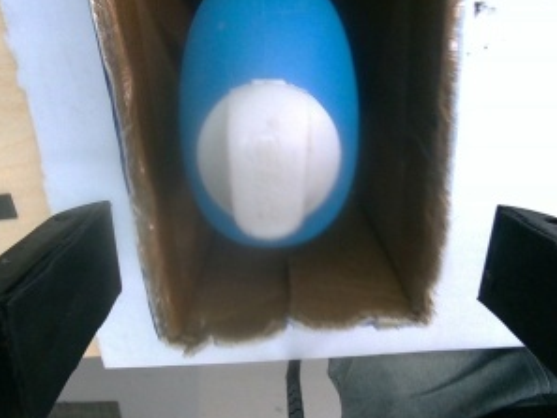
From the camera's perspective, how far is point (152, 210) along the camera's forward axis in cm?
13.5

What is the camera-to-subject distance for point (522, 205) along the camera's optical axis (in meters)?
0.301

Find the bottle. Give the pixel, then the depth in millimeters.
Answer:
(269,66), 94 millimeters

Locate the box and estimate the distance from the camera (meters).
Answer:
(141, 169), 0.130 meters

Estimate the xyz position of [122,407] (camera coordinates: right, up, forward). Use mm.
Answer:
(-467, -595, 1195)

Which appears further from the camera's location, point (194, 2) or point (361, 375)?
point (361, 375)

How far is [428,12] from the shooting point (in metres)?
0.120

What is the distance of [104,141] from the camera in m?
0.285

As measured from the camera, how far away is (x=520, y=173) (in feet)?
0.961

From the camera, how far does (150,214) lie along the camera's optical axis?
0.135 metres

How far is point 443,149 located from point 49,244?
0.346ft

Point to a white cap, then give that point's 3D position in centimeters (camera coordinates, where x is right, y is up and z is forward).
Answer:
[269, 160], at (-0.2, 1.0, 8.7)

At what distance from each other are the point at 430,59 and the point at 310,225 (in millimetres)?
65

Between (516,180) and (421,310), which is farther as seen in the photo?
(516,180)

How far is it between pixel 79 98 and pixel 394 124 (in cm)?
22.3

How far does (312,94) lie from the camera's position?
0.304ft

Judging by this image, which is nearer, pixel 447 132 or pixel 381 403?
pixel 447 132

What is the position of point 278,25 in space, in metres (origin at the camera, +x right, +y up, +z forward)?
(0.000, 0.045, 0.099)

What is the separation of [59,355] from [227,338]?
7.5 centimetres

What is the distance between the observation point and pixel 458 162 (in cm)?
29.0
